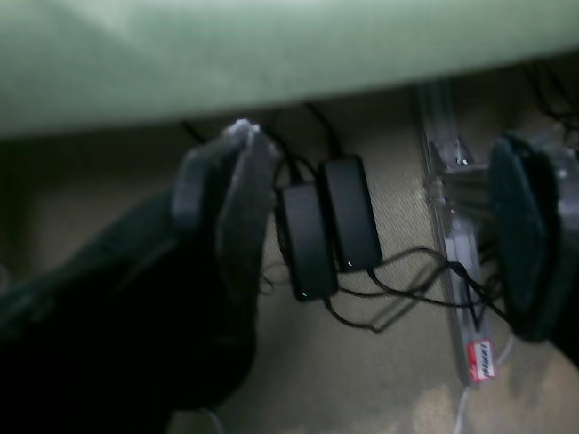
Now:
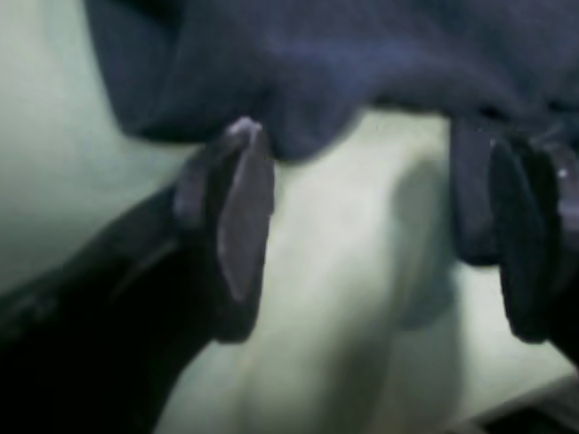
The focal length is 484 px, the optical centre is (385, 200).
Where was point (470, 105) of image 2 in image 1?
out of view
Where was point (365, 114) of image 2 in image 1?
out of view
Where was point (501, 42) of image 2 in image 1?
out of view
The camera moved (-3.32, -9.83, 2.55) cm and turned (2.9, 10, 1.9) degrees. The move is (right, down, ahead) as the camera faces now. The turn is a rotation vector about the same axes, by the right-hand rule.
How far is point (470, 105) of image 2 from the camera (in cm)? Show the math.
Same point in image 1: out of view, so can't triangulate
Estimated depth ≈ 13.4 cm
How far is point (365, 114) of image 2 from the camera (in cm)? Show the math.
Same point in image 1: out of view, so can't triangulate
Estimated depth ≈ 12.9 cm
